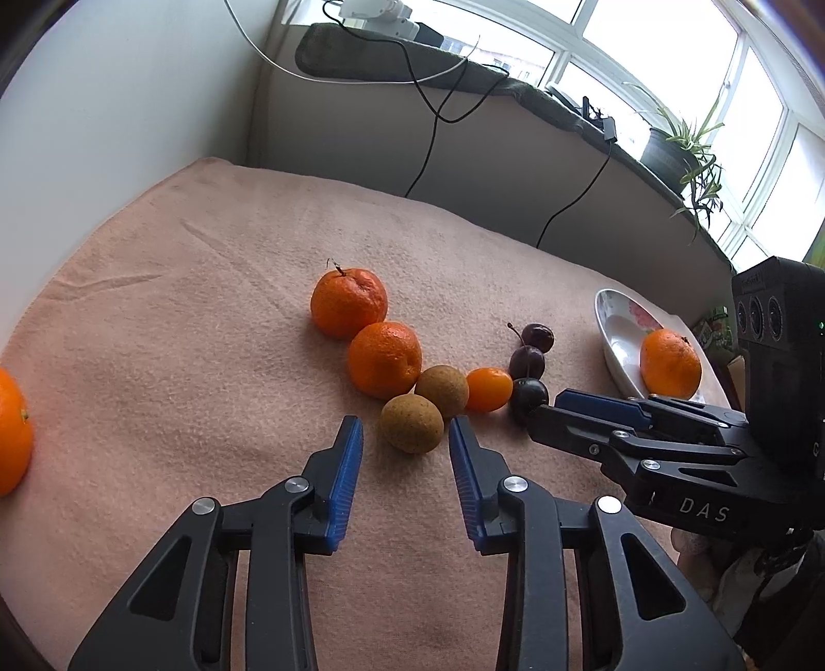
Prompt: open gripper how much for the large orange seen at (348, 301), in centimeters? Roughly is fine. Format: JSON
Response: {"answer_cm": 4}

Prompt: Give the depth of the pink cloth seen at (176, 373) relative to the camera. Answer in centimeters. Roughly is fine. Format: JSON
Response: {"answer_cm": 12}

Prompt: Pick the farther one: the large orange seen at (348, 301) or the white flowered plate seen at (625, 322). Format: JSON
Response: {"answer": "white flowered plate"}

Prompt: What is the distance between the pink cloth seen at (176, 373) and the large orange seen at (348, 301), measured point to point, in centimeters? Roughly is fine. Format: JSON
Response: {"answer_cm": 9}

